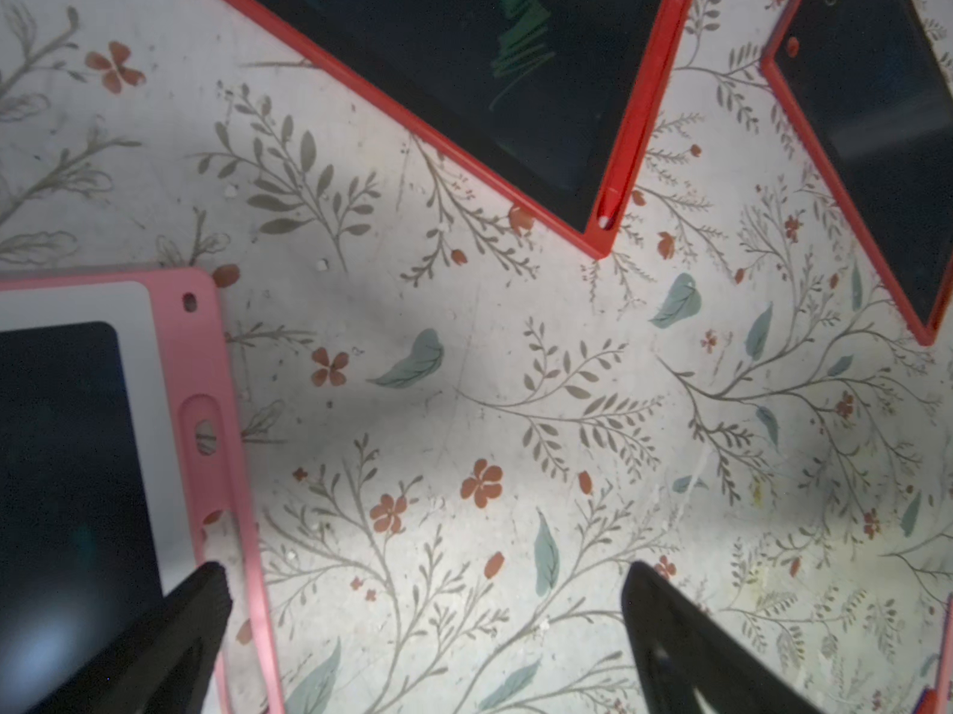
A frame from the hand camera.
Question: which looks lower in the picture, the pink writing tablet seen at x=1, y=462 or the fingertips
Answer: the fingertips

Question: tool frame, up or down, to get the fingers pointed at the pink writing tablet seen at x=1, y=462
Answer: up

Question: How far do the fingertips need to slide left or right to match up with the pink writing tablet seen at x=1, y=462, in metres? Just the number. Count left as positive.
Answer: +0.099

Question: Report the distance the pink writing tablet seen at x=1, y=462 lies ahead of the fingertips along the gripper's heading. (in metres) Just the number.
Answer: 0.012

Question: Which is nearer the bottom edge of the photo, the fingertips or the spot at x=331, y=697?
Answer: the spot at x=331, y=697

